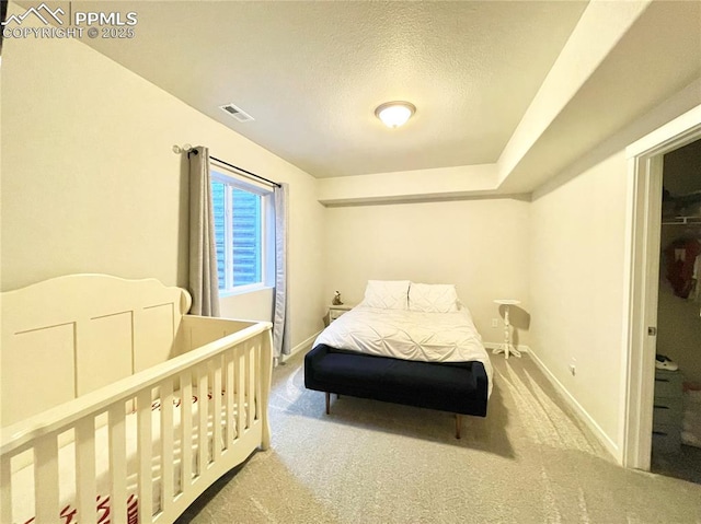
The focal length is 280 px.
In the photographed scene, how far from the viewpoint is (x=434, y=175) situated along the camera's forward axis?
3654mm

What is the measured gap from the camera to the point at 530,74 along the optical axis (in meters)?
1.70

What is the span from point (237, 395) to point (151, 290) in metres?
0.88

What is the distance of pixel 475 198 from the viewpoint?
3859 millimetres

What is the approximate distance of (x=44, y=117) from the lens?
1.35 meters

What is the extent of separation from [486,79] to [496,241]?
2.50 metres

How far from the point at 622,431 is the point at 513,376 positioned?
4.10 feet

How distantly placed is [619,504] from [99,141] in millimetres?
3427

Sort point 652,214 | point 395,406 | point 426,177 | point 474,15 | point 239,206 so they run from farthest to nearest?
point 426,177 → point 239,206 → point 395,406 → point 652,214 → point 474,15

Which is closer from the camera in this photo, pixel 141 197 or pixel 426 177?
pixel 141 197

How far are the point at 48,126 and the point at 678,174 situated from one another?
4009 mm

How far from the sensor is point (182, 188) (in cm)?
207

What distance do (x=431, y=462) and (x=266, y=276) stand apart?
8.10ft

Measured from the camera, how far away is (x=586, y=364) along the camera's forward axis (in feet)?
6.98

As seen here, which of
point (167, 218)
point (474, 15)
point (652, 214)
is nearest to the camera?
point (474, 15)

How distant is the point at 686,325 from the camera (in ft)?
6.48

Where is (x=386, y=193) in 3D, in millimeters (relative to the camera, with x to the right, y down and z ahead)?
(497, -963, 3846)

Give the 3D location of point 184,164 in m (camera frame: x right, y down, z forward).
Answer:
(-1.25, -0.74, 2.08)

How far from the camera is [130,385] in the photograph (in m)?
1.00

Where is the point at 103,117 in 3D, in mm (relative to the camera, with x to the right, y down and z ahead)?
(-1424, -833, 1588)

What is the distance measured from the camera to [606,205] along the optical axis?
1.93 metres

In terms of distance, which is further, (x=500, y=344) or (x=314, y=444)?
(x=500, y=344)

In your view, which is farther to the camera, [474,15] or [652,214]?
[652,214]
